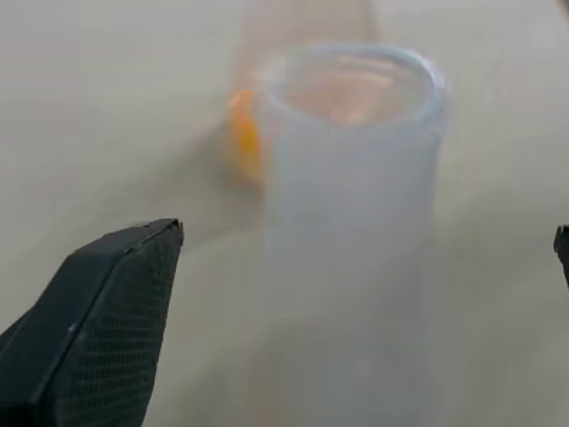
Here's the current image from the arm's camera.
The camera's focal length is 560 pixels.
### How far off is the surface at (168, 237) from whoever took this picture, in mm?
around 97 millimeters

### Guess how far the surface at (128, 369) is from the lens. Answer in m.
around 0.077 meters

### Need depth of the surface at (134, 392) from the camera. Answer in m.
around 0.079 meters

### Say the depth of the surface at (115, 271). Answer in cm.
around 7.4 centimeters

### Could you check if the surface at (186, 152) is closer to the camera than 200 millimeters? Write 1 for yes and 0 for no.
0

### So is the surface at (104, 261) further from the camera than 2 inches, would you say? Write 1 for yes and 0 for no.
1

